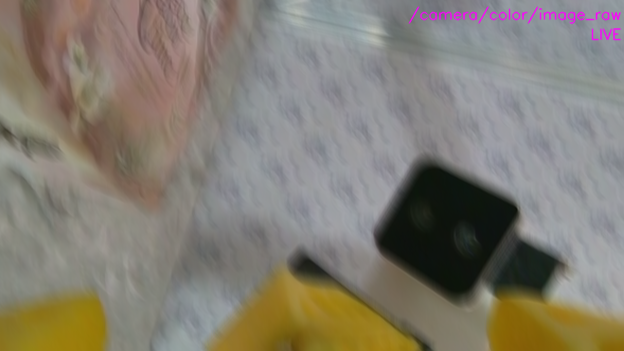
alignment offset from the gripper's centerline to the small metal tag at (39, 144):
Left: 0.10 metres; up: 0.01 metres
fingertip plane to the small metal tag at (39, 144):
0.08 metres
